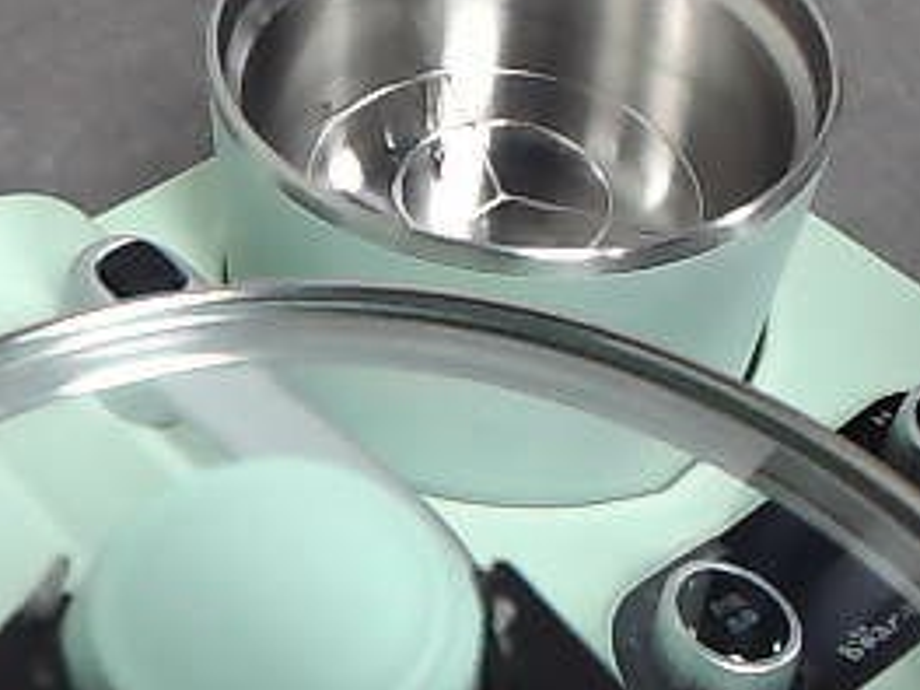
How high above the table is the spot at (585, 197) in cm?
Around 8.6 cm
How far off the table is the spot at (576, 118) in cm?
Around 9.2 cm
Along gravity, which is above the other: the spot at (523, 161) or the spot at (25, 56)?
The spot at (523, 161)
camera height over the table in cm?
Around 39.1 cm
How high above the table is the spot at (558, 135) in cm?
Around 8.9 cm
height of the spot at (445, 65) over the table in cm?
Around 9.9 cm
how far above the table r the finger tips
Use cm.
Around 28.3 cm
